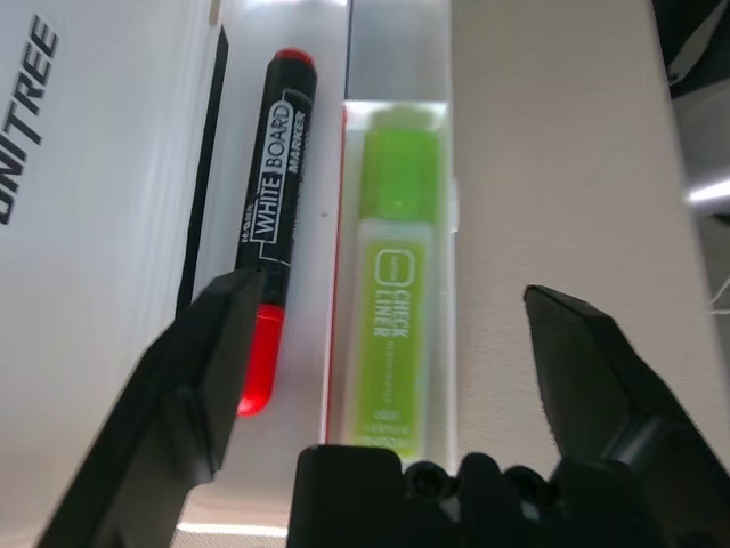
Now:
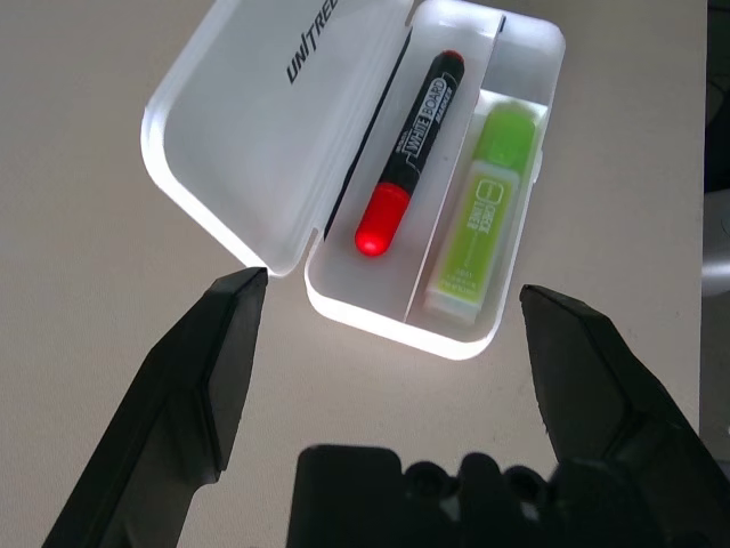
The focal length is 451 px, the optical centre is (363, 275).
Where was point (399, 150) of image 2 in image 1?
[247, 238]
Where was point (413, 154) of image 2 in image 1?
[268, 241]
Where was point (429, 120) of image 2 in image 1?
[279, 176]
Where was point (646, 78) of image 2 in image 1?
[567, 14]
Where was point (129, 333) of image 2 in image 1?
out of view
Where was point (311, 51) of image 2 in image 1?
[32, 147]
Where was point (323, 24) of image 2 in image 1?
[39, 91]
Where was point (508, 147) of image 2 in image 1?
[405, 187]
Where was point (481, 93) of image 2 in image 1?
[348, 105]
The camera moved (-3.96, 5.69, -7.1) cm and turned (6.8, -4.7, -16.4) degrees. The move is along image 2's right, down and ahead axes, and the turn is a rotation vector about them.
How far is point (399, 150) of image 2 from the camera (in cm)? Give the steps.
In image 1: (247, 238)
Lens distortion: small
Without the rotation = (247, 238) rotated by (-6.8, 4.7, 16.4) degrees = (293, 266)
Parallax in y = 266 - 150 = 116 px
Pixels from centre = 266 - 275 = -9 px
Depth = (focal length * move down - pixels from centre * move ahead) / parallax = (451 * 5.69 - (-9) * (-7.1)) / 116 = (2566.19 - 63.9) / 116 = 2502.29 / 116 = 21.6 cm
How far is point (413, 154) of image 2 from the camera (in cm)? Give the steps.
In image 1: (268, 241)
Lens distortion: small
Without the rotation = (268, 241) rotated by (-6.8, 4.7, 16.4) degrees = (312, 274)
Parallax in y = 274 - 154 = 120 px
Pixels from centre = 274 - 275 = -1 px
Depth = (focal length * move down - pixels from centre * move ahead) / parallax = (451 * 5.69 - (-1) * (-7.1)) / 120 = (2566.19 - 7.1) / 120 = 2559.09 / 120 = 21.3 cm
